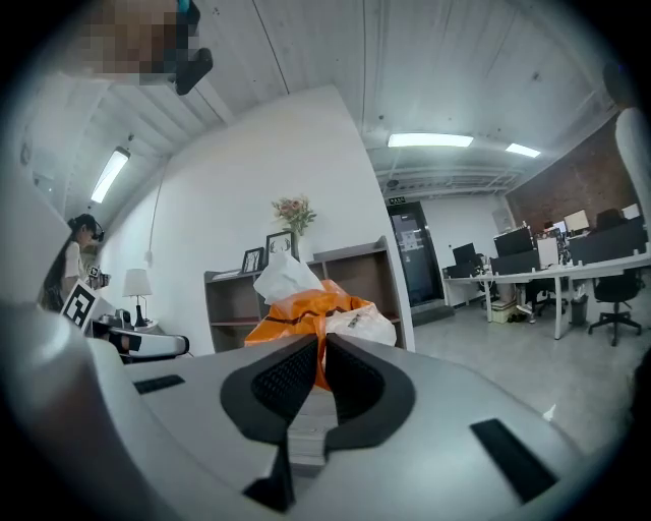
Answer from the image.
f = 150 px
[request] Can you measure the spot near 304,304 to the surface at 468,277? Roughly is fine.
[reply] 3366 millimeters.
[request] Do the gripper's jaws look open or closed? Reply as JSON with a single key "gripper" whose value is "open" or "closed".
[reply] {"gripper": "closed"}
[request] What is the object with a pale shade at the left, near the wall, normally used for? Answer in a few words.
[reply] Lighting a room
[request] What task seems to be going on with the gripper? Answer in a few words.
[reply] Handling an orange plastic bag
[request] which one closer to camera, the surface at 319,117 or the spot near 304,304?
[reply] The spot near 304,304.
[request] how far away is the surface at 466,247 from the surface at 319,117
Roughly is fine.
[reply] 3194 millimeters.
